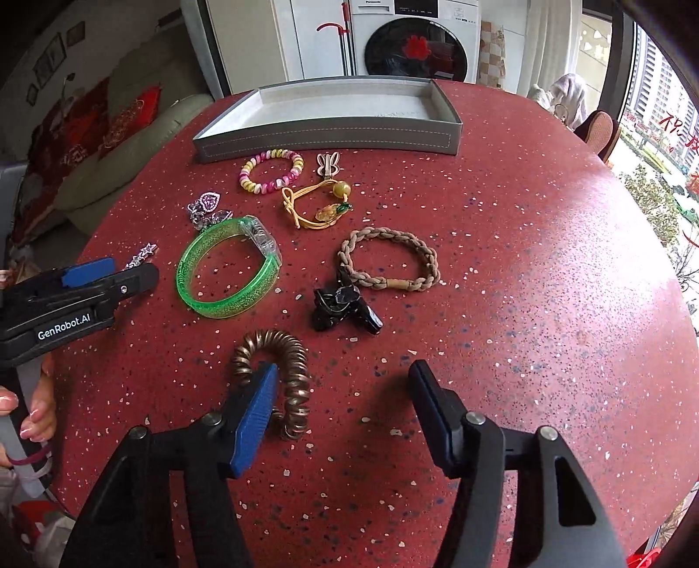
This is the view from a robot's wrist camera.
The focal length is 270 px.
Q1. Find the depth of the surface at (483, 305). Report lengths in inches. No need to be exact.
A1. 6 in

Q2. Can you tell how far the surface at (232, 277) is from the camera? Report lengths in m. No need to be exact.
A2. 0.17 m

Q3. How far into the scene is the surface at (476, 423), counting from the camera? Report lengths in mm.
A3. 70 mm

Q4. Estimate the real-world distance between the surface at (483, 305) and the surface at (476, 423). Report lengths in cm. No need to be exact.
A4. 9 cm

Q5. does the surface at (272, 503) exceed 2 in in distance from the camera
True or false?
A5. true

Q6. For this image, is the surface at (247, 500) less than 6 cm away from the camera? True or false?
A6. false

